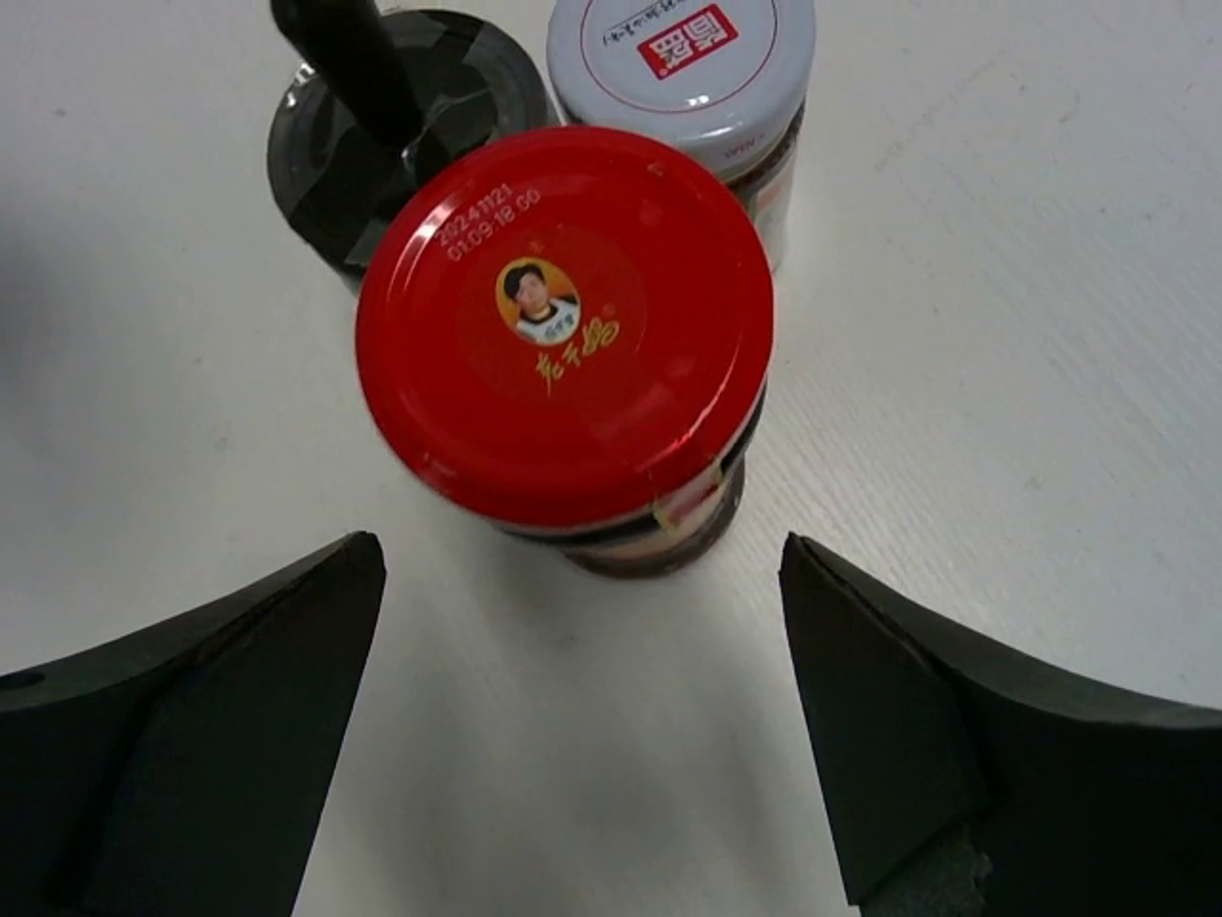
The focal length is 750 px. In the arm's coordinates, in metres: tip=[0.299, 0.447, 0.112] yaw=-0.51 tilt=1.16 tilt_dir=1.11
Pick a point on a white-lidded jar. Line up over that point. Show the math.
White-lidded jar: at (682, 58)
Going straight down, the gripper lands at: (579, 553)
Gap right in the picture ≈ 0.024 m
Gap up in the picture ≈ 0.107 m
Picture right, in the arm's axes = (cos(yaw), sin(yaw)) = (cos(-0.51), sin(-0.51)) = (0.873, -0.488)
Picture up, in the arm's axes = (-sin(yaw), cos(yaw)) = (0.488, 0.873)
Move = gap right × picture right + gap up × picture up = 0.024 × (0.873, -0.488) + 0.107 × (0.488, 0.873) = (0.073, 0.082) m
New position = tip + move = (0.299, 0.447) + (0.073, 0.082) = (0.372, 0.529) m
Distance to move = √(0.073² + 0.082²) = 0.110 m
Lined up to begin with (within 0.02 m)? 0.110 ≥ 0.02, so no
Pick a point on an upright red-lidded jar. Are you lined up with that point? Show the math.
Upright red-lidded jar: at (569, 325)
Going straight down, the gripper lands at: (579, 553)
Gap right in the picture ≈ 0.006 m
Gap up in the picture ≈ 0.028 m
Picture right, in the arm's axes = (cos(yaw), sin(yaw)) = (cos(-0.51), sin(-0.51)) = (0.873, -0.488)
Picture up, in the arm's axes = (-sin(yaw), cos(yaw)) = (0.488, 0.873)
Move = gap right × picture right + gap up × picture up = 0.006 × (0.873, -0.488) + 0.028 × (0.488, 0.873) = (0.019, 0.022) m
New position = tip + move = (0.299, 0.447) + (0.019, 0.022) = (0.318, 0.469) m
Distance to move = √(0.019² + 0.022²) = 0.029 m
Lined up (within 0.02 m)? 0.029 ≥ 0.02, so no
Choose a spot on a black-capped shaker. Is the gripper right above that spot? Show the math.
Black-capped shaker: at (392, 127)
Going straight down, the gripper lands at: (579, 553)
Gap right in the picture ≈ -0.033 m
Gap up in the picture ≈ 0.079 m
Picture right, in the arm's axes = (cos(yaw), sin(yaw)) = (cos(-0.51), sin(-0.51)) = (0.873, -0.488)
Picture up, in the arm's axes = (-sin(yaw), cos(yaw)) = (0.488, 0.873)
Move = gap right × picture right + gap up × picture up = -0.033 × (0.873, -0.488) + 0.079 × (0.488, 0.873) = (0.010, 0.085) m
New position = tip + move = (0.299, 0.447) + (0.010, 0.085) = (0.309, 0.532) m
Distance to move = √(0.010² + 0.085²) = 0.086 m
Lined up (within 0.02 m)? 0.086 ≥ 0.02, so no
